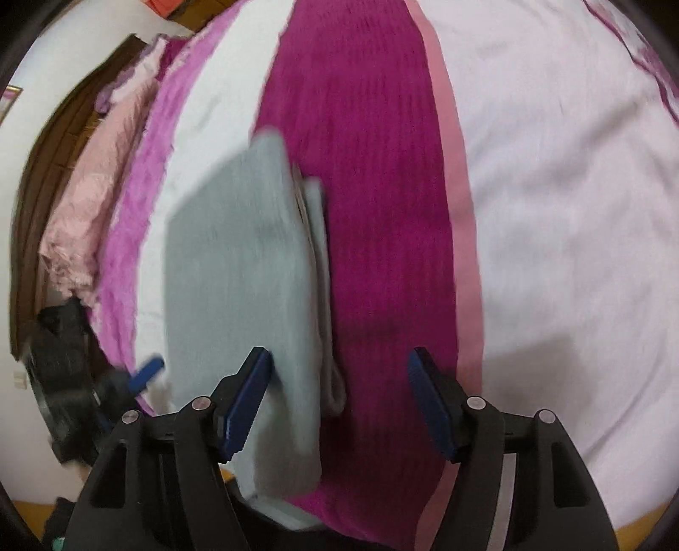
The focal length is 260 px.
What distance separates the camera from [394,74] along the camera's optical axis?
128 millimetres

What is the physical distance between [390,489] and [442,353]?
3.29 inches

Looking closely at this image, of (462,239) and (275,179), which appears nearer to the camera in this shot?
(462,239)

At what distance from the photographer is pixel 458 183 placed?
0.347 ft

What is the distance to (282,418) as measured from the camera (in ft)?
0.38

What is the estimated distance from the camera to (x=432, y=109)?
4.49 inches

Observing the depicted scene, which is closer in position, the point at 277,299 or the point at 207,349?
the point at 277,299

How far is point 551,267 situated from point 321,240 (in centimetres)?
11.4

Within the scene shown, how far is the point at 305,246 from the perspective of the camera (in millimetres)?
128

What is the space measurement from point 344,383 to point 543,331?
9.8cm

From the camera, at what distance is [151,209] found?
339 mm

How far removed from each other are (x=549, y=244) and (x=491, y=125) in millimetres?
66

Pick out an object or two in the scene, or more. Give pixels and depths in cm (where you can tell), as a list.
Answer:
- pink blanket (89, 212)
- pants (238, 297): 14.6 cm

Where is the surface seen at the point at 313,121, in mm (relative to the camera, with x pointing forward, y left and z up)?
(160, 18, 118)

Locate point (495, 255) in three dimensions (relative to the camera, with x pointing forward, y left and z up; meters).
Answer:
(0.095, -0.066, 0.013)

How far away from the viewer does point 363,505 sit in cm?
11.5

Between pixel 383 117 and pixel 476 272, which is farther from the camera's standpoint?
pixel 383 117

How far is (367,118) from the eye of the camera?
13.6 cm
